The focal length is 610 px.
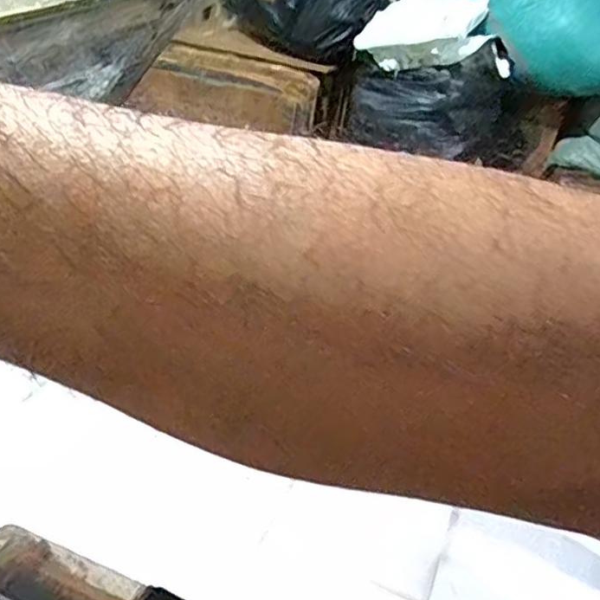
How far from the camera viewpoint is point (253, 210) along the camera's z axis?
0.113 metres

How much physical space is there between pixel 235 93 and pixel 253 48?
0.352m

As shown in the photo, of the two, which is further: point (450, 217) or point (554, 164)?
point (554, 164)

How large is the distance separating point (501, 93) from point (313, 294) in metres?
1.841

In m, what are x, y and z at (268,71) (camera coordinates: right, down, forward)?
(-0.096, -0.700, 1.861)

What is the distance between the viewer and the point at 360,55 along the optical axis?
66.57 inches

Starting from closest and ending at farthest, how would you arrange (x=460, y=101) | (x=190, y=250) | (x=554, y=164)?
(x=190, y=250), (x=460, y=101), (x=554, y=164)

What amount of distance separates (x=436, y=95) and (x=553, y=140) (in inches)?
22.10

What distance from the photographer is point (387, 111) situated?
166.3 cm

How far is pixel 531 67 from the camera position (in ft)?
5.798

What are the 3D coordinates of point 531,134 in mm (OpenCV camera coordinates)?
(737, -528, 1964)

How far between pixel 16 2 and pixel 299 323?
0.703ft

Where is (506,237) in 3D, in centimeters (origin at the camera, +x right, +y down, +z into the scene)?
(3.9, -1.2, 11.7)

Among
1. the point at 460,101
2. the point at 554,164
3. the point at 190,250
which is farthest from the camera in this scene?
the point at 554,164

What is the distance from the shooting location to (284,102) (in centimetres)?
167.3

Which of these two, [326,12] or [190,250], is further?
[326,12]

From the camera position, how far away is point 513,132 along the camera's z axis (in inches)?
74.56

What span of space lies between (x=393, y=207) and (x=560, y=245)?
0.107ft

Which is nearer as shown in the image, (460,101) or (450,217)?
(450,217)

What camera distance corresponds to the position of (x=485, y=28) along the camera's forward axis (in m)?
1.799

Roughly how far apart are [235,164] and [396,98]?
5.376ft

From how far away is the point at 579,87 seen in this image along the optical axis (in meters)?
1.821

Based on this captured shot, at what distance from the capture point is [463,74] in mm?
1676
